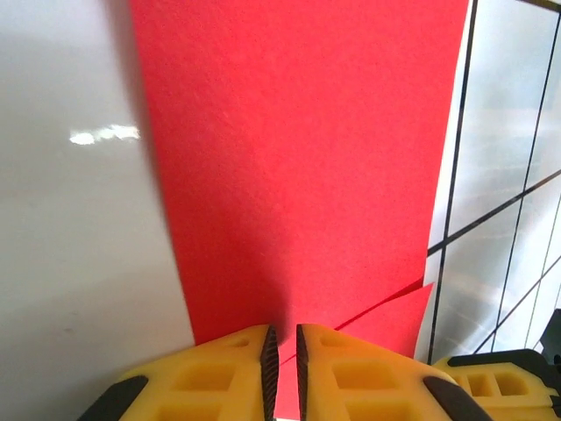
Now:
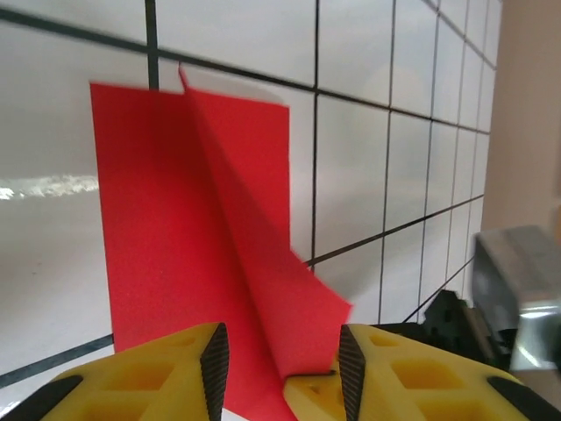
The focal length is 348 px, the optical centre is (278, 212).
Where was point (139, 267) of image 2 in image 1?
[226, 293]
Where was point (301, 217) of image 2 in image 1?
[437, 186]
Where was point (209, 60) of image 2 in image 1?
out of view
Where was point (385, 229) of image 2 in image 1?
[525, 187]
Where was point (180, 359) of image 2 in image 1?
on the gripper
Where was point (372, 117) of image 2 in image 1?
[540, 23]
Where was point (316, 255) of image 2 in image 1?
[449, 235]
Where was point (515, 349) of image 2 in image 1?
out of view
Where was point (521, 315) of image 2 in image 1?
out of view
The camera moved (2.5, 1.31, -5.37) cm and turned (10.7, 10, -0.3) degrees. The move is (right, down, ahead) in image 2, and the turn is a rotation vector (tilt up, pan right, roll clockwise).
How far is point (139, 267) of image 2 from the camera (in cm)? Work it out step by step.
Same point in image 1: (226, 293)
Lens distortion: small
Corrected for the turn = (226, 293) rotated by (-10.7, -10, 0.3) degrees = (155, 371)
Disparity in y = 371 - 267 = 104 px
Pixels from centre = 371 - 212 = 159 px
Depth = (focal length * move down - pixels from centre * move ahead) / disparity = (348 * 1.31 - 159 * (-5.37)) / 104 = (455.88 - (-853.83)) / 104 = 1309.71 / 104 = 12.6 cm
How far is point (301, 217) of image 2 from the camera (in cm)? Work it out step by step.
Same point in image 1: (437, 186)
Lens distortion: small
Corrected for the turn = (437, 186) rotated by (-10.7, -10, 0.3) degrees = (369, 252)
Disparity in x = 369 - 301 = 68 px
Pixels from centre = 369 - 278 = 91 px
Depth = (focal length * move right - pixels from centre * move ahead) / disparity = (348 * 2.5 - 91 * (-5.37)) / 68 = (870 - (-488.67)) / 68 = 1358.67 / 68 = 20.0 cm
